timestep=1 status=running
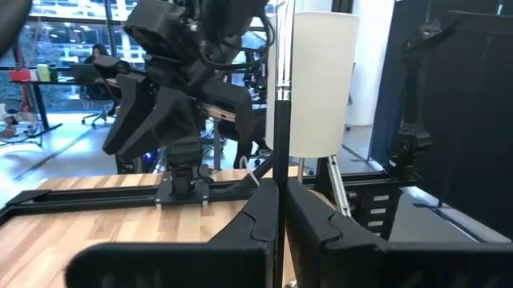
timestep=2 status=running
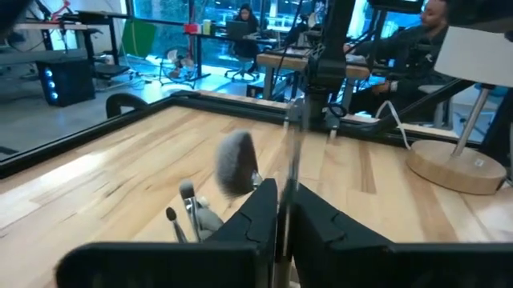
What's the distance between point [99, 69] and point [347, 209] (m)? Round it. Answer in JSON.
{"value_m": 4.3}
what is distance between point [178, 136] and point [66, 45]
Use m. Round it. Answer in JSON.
{"value_m": 4.0}
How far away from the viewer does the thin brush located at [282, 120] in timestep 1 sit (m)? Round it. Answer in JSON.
{"value_m": 0.1}
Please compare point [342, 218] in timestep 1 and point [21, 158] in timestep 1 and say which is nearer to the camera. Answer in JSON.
{"value": "point [342, 218] in timestep 1"}
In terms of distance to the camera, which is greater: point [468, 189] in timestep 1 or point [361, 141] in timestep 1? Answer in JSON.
{"value": "point [361, 141] in timestep 1"}
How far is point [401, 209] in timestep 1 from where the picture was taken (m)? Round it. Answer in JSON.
{"value_m": 2.2}
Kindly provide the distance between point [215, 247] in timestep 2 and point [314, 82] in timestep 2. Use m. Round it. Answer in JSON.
{"value_m": 0.6}
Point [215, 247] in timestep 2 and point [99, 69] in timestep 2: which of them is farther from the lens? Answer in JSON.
{"value": "point [99, 69] in timestep 2"}
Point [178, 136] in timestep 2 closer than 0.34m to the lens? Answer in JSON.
{"value": false}
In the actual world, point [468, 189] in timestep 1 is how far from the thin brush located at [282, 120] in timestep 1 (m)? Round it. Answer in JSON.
{"value_m": 2.5}
